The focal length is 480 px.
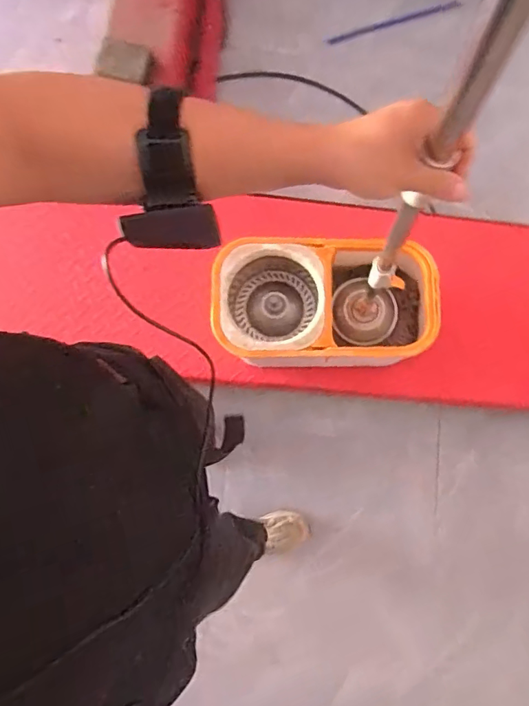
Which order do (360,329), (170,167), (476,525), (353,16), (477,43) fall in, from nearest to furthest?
(477,43) → (170,167) → (360,329) → (476,525) → (353,16)

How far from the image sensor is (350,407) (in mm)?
1313

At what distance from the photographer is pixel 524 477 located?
1159 millimetres

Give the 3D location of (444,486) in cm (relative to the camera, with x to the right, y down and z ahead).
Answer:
(48.7, 36.0, 122.3)

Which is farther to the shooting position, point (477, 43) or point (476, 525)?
point (476, 525)

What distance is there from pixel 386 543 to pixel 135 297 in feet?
2.89

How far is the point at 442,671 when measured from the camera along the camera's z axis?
117.4 centimetres

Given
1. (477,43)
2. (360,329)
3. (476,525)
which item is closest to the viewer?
(477,43)

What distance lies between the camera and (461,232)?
117.8 centimetres

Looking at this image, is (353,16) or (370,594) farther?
(353,16)

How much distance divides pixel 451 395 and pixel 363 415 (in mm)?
278

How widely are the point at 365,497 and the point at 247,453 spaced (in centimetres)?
34.1

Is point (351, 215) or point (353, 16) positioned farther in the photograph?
point (353, 16)

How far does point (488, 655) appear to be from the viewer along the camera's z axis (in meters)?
1.15

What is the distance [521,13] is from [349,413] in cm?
115.9

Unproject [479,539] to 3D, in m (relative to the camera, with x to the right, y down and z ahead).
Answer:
(0.552, 0.477, 1.152)

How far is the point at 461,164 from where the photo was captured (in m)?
0.35

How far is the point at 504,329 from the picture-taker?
1133 mm

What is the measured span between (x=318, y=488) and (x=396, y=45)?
138.8 centimetres

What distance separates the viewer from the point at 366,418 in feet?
4.28

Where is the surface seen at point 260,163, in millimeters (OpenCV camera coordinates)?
(1, -136, 352)

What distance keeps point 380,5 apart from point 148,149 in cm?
160.2

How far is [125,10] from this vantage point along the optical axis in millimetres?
1216
